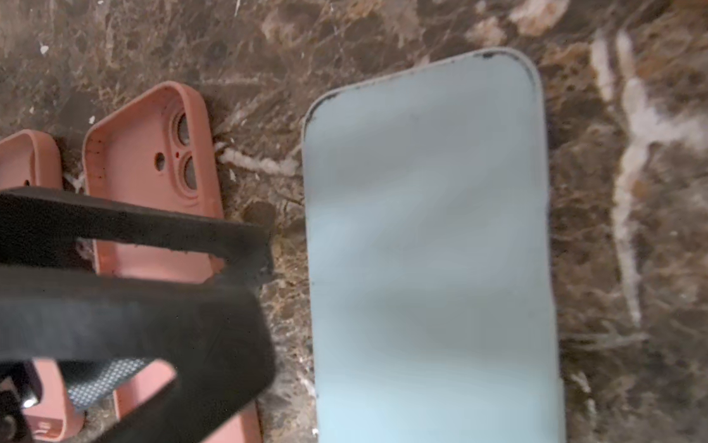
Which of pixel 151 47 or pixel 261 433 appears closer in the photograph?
pixel 261 433

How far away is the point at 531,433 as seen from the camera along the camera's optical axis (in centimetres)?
11.3

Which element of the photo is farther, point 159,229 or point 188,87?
point 188,87

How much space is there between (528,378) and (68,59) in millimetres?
251

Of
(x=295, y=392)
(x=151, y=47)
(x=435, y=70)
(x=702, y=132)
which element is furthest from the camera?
(x=151, y=47)

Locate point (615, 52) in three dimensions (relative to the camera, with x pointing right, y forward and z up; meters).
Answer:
(0.067, 0.115, 0.040)

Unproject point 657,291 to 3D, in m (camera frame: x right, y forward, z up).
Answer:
(0.076, 0.108, -0.017)

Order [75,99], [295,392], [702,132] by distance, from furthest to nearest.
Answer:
[75,99] > [295,392] > [702,132]

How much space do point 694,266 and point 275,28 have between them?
148 millimetres

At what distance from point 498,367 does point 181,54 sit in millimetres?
168

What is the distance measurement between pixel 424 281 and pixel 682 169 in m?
0.07

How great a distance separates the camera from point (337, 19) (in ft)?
0.49

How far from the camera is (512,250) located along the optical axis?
11.9cm

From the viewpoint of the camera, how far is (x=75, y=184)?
0.712ft

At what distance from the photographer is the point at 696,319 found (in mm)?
104

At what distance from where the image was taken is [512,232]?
0.391ft

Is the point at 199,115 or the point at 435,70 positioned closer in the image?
the point at 435,70

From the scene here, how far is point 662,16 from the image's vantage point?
0.364 ft

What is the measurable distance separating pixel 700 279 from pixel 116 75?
0.23 m

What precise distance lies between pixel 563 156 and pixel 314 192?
78 mm

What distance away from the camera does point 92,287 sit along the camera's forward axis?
59mm

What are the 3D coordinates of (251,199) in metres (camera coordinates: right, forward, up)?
(-0.040, 0.166, 0.007)

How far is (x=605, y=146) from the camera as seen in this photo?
0.376 ft
